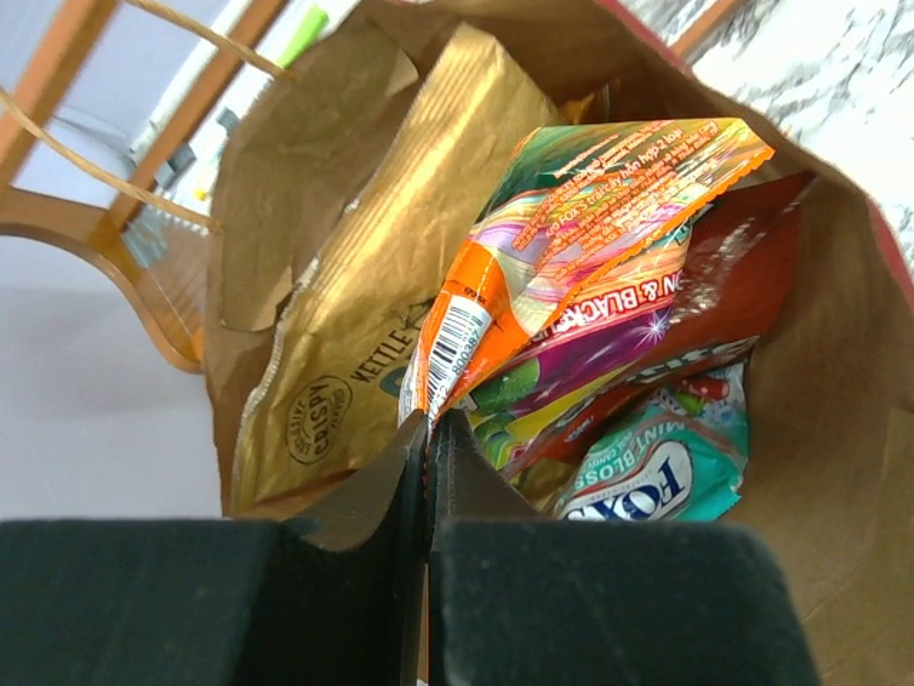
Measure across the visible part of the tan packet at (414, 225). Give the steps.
Actual span ≈ 21.0 cm
Opposite edges: (268, 499), (506, 54)
Span in pixels = √((506 - 268)² + (499 - 54)²) = 505 px
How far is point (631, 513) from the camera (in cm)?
28.7
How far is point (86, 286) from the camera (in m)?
0.479
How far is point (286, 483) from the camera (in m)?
0.260
